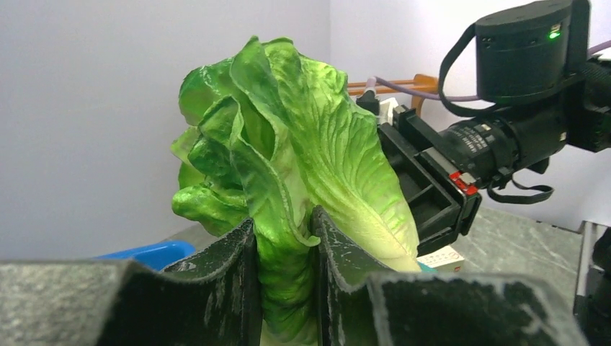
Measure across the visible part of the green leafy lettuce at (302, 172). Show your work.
True size ≈ 10.7 cm
Edges: (214, 234), (375, 122)
Size in pixels = √((375 − 214)² + (234 − 122)²) = 196 px
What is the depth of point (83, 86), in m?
0.525
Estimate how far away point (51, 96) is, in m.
0.497
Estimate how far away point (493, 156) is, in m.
0.234
